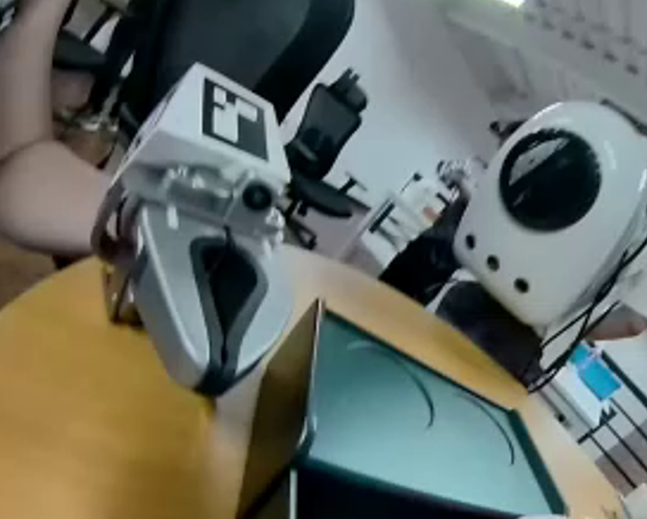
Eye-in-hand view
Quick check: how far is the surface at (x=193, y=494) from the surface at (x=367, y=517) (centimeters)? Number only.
10.3
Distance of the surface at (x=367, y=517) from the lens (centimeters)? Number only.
17.9
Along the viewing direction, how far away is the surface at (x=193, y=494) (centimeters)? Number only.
18.7
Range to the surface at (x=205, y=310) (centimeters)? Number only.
18.9
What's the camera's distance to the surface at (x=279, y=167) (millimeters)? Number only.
268
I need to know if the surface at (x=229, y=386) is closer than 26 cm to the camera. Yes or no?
Yes
